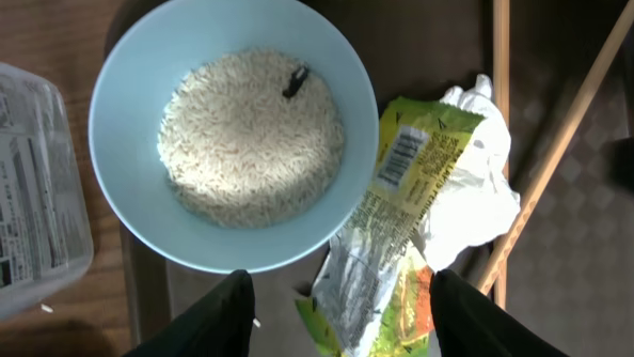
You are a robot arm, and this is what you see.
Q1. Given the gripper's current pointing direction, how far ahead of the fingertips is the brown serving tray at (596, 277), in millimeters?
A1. Around 83 millimeters.

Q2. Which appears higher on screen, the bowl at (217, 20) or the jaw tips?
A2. The bowl at (217, 20).

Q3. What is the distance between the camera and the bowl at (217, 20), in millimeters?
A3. Around 159 millimeters.

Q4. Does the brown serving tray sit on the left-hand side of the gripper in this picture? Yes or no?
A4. No.

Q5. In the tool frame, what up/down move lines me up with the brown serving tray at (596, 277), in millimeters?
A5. Down 77 millimeters.

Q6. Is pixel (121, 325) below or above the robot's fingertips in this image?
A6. Below.

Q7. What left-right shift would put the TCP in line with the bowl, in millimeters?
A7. Left 58 millimeters.

